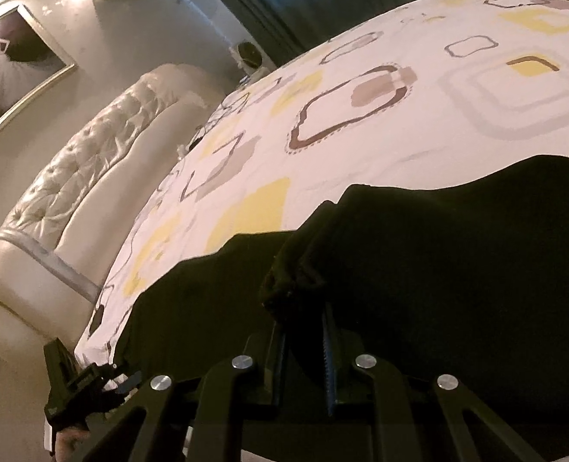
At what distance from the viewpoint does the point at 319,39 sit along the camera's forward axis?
2338mm

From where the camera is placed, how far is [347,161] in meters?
0.335

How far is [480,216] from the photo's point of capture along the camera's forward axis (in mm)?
144

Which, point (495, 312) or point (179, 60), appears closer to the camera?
point (495, 312)

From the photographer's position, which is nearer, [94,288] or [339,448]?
[339,448]

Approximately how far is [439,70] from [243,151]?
19.63 inches

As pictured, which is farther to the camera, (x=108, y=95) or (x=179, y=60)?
(x=179, y=60)

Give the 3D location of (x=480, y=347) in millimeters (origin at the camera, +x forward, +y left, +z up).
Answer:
(100, -101, -60)

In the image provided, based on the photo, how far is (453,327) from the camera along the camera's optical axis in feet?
0.373

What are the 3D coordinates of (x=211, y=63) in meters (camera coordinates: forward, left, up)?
(2.100, 0.717, 1.592)

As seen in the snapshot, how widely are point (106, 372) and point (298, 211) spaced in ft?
1.073

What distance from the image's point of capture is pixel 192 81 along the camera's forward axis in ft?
5.042

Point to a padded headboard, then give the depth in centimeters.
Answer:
(89, 172), 96.2 centimeters

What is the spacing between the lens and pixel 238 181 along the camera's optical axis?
0.545 m

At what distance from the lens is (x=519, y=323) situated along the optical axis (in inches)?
3.65

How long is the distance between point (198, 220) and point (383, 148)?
414 mm

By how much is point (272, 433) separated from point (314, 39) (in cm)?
316.7

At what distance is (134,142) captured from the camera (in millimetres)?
1159
